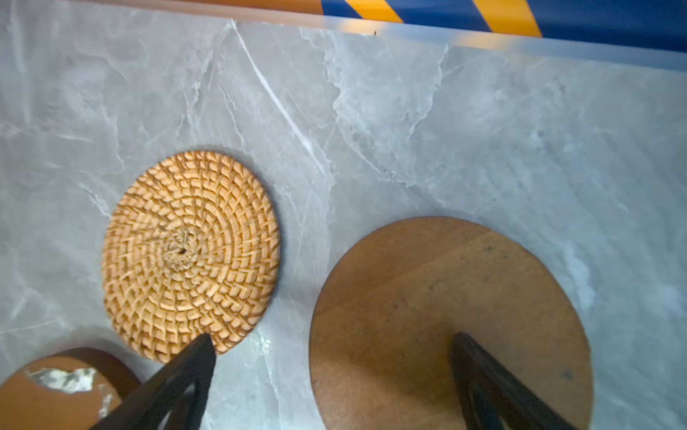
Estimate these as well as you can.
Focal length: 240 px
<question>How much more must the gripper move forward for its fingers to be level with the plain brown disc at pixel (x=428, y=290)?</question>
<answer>about 0.016 m</answer>
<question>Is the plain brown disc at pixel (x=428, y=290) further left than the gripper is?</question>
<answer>no</answer>
